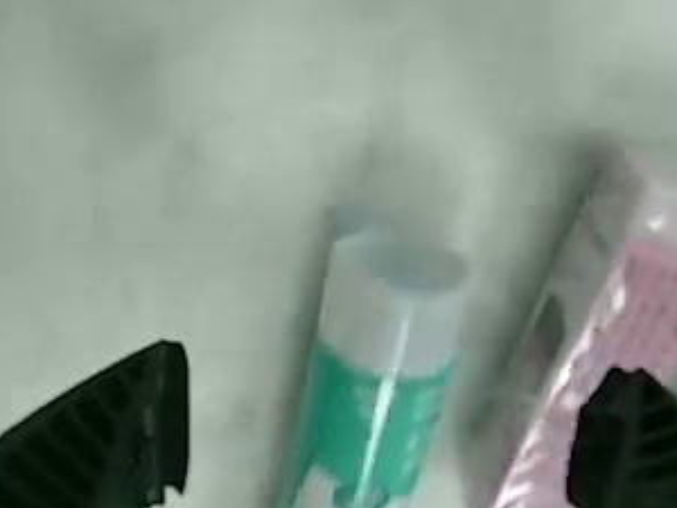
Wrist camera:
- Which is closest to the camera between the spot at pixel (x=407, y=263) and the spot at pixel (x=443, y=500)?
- the spot at pixel (x=407, y=263)
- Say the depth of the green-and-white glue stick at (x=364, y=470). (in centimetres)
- 14.4 centimetres
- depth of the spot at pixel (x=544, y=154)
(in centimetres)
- 14.8 centimetres
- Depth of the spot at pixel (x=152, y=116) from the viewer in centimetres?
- 14.4 centimetres
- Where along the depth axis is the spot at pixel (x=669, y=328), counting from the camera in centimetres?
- 14.2 centimetres
